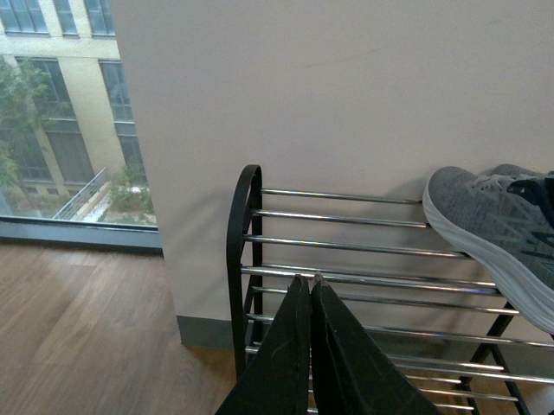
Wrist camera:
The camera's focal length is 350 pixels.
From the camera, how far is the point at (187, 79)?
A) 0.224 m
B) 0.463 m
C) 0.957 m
B) 0.463 m
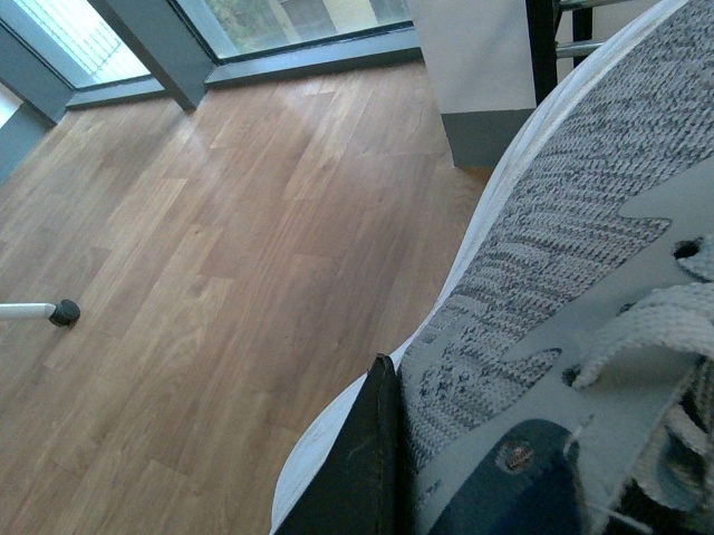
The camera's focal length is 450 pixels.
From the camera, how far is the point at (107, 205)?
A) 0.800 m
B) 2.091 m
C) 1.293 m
C) 1.293 m
